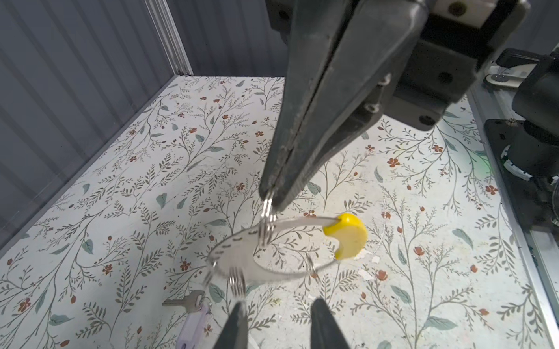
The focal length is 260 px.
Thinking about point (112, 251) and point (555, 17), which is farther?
point (555, 17)

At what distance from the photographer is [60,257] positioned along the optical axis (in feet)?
1.306

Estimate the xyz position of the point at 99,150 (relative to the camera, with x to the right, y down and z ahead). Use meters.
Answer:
(-0.397, -0.050, 0.583)

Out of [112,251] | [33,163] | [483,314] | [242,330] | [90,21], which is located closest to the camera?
[242,330]

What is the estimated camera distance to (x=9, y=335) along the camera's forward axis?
33.4 cm

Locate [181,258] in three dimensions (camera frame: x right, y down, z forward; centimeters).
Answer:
(-13.5, 10.7, 37.0)

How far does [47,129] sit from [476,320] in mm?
706

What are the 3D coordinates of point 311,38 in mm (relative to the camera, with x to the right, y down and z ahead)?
(12, -48, 98)

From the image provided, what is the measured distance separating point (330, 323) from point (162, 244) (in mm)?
362

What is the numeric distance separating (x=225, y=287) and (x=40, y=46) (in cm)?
51.3

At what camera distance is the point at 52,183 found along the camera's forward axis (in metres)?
0.512

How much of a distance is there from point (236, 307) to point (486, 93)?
2.021 feet

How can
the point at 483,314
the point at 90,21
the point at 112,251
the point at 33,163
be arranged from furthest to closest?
1. the point at 90,21
2. the point at 33,163
3. the point at 112,251
4. the point at 483,314

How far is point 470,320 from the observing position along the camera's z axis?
10.96 inches

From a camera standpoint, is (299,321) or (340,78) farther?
(299,321)

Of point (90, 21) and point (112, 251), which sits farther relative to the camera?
point (90, 21)

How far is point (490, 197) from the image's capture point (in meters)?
0.364

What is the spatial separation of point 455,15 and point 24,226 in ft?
2.131

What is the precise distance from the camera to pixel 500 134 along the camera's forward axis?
0.425 metres

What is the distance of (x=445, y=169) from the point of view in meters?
0.405

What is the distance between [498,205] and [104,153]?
2.264 ft

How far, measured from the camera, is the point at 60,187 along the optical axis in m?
0.526

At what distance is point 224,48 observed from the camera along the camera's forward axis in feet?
2.393
